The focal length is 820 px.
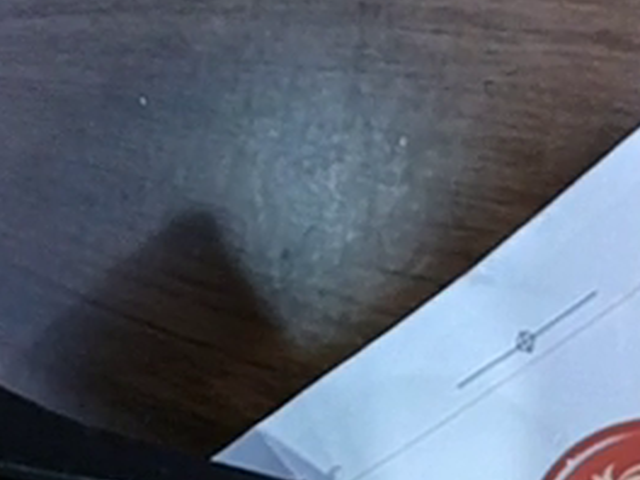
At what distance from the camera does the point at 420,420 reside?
9.9cm

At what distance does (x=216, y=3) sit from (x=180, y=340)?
0.051 metres

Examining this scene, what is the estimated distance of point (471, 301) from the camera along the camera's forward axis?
9.7 cm

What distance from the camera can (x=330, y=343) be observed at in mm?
107

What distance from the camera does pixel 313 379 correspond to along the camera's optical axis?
0.108 meters

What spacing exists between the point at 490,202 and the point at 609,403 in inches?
1.08

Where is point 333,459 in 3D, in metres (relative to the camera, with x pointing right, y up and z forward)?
(0.002, -0.029, 0.105)

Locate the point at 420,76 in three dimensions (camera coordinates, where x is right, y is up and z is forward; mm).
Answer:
(13, 21, 103)

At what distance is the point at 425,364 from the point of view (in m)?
0.099

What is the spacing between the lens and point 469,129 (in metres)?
0.099

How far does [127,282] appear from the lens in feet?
0.420

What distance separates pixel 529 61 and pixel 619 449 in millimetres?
47

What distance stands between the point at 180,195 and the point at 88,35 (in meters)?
0.038

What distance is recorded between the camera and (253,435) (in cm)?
11.3

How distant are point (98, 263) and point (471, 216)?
65 millimetres

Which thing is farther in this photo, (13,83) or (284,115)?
(13,83)

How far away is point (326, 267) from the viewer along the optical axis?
10.9 centimetres

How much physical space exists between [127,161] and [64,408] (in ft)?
0.143

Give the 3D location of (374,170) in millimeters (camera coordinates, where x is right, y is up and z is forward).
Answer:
(7, 9, 106)
